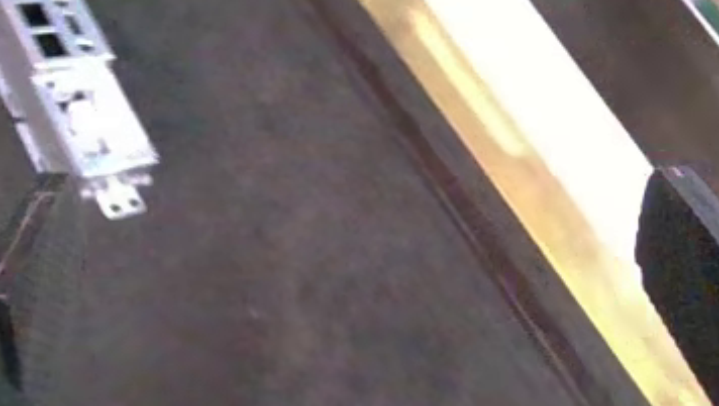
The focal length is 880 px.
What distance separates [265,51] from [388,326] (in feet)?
0.40

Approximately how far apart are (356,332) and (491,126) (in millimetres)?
147

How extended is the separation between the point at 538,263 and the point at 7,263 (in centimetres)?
30.4

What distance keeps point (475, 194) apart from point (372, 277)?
79 millimetres

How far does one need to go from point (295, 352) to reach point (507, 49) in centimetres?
25.6

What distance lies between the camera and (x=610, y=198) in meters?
0.47

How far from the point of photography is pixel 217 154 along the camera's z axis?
31.7 centimetres

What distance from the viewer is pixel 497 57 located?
48.2 centimetres

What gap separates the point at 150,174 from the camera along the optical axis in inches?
11.63

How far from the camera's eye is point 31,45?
27.2 cm

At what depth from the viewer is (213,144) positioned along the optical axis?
319 mm

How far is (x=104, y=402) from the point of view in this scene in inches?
9.99

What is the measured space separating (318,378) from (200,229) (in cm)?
6.5

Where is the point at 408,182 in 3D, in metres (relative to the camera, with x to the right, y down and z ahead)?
(0.020, -0.009, 0.372)

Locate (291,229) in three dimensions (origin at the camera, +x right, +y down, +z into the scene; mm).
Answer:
(-25, 9, 323)

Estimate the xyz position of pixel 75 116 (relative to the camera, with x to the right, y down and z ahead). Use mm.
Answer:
(-91, -28, 274)

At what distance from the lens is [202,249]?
0.973ft

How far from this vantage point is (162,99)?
1.031 ft
